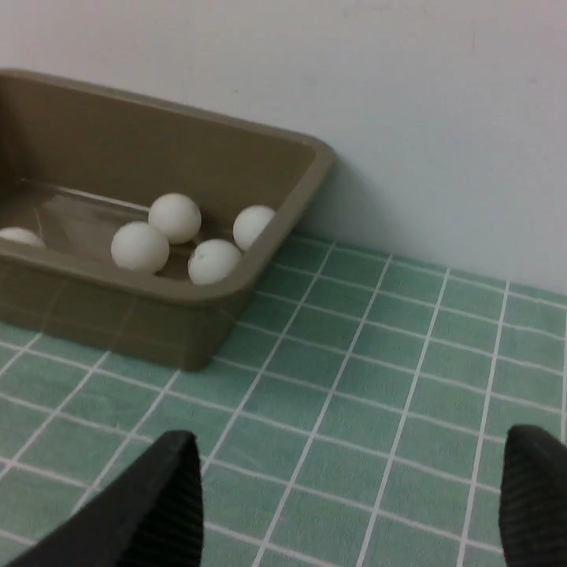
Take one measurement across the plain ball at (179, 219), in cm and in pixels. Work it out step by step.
Real span ≈ 4.0 cm
Opposite edges: (157, 199), (196, 235)
Span in the image = √((196 - 157)² + (235 - 199)²) = 53 px
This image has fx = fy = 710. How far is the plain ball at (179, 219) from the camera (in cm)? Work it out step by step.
Depth = focal length · real span / span in the image = 710 · 4.0 / 53 = 53.6 cm
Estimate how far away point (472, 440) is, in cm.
43.5
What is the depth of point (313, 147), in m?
0.53
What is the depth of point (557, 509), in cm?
9.5
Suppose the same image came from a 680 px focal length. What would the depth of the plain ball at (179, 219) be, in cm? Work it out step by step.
Depth = focal length · real span / span in the image = 680 · 4.0 / 53 = 51.3 cm
